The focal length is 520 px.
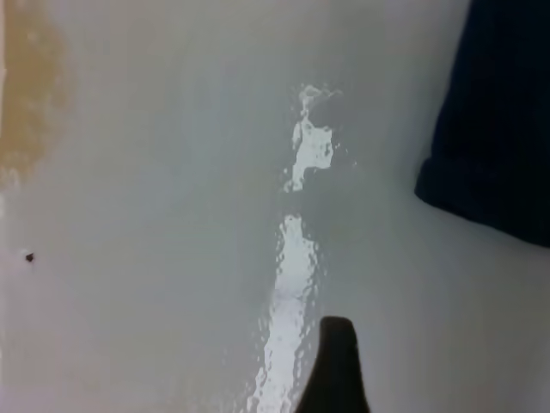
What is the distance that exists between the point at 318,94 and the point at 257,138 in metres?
0.032

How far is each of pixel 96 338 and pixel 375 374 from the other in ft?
0.419

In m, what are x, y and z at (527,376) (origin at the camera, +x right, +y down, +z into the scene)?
(0.112, 0.072, 0.229)

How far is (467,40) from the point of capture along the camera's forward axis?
205mm

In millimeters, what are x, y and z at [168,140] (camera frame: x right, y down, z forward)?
(-44, -31, 228)

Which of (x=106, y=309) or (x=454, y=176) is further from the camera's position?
(x=106, y=309)

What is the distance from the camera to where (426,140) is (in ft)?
0.719

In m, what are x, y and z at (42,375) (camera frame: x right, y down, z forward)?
(-0.106, 0.077, 0.246)

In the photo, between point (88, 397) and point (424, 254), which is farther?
point (88, 397)

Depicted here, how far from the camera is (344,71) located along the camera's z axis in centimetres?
21.9

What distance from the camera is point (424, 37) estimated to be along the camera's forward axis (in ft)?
0.707

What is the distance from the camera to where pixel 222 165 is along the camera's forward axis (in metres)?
0.228

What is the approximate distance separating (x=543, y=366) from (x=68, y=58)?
245 mm

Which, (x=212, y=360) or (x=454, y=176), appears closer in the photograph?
(x=454, y=176)

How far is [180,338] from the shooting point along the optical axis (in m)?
0.239

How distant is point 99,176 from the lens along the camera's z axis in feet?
0.762

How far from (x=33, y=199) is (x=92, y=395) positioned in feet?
0.310

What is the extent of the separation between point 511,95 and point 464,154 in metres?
0.028

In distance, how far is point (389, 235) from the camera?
0.226 m

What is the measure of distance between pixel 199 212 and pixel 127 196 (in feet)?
0.108

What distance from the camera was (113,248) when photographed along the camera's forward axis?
9.28 inches
